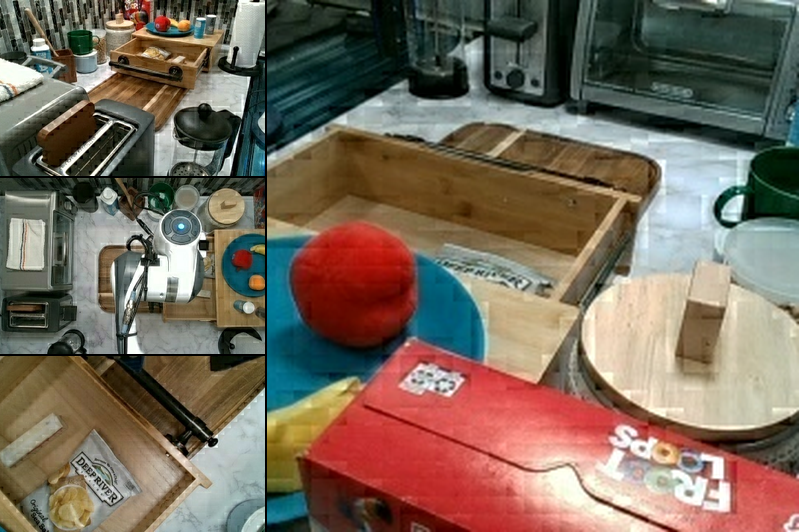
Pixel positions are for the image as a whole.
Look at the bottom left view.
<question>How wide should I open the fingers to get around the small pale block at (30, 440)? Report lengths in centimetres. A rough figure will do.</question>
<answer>Close to 3 centimetres.</answer>
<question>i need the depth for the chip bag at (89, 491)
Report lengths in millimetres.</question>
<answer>The camera is 403 millimetres from the chip bag at (89, 491).</answer>
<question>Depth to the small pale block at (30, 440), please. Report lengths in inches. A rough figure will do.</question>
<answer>It's roughly 17 inches from the lens.</answer>
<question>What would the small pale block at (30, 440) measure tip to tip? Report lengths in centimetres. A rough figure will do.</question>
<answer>Roughly 12 centimetres.</answer>
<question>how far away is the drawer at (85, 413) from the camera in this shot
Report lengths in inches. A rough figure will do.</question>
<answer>Somewhere near 18 inches.</answer>
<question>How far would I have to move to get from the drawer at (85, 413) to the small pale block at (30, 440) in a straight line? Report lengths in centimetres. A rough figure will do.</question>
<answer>I get 10 centimetres.</answer>
